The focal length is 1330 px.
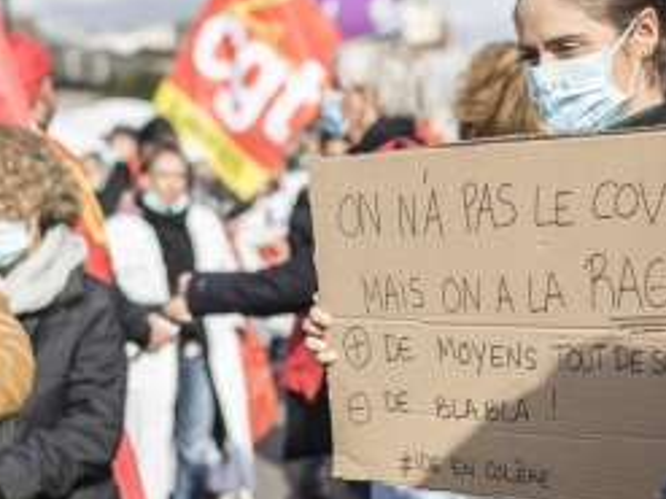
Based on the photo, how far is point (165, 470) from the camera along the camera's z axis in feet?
21.8

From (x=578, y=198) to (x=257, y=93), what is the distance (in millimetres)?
5754

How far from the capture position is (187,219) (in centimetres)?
752

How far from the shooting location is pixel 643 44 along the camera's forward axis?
2569 millimetres

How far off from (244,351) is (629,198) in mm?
5776

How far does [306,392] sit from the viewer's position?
4732 millimetres

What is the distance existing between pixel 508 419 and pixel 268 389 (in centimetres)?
556

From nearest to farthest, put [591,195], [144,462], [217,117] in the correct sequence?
[591,195], [144,462], [217,117]

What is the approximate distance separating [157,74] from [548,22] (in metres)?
70.9

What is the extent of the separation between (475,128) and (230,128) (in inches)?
173

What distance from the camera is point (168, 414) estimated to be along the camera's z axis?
22.3 ft

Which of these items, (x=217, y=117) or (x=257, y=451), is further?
(x=257, y=451)

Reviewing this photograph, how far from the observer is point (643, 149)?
2.03m

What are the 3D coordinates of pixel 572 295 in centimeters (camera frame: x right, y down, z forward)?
(39, 7, 217)

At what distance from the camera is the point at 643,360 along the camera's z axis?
2.08 meters

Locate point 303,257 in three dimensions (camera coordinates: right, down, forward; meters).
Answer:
(-0.09, 0.03, 4.21)

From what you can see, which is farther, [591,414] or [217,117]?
[217,117]

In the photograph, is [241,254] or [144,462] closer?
[144,462]

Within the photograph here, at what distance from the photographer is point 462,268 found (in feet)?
7.61

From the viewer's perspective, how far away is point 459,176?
230cm

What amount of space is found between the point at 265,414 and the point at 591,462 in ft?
18.6

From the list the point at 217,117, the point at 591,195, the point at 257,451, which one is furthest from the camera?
the point at 257,451

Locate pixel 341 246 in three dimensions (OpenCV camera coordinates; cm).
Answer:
(2, 0, 252)
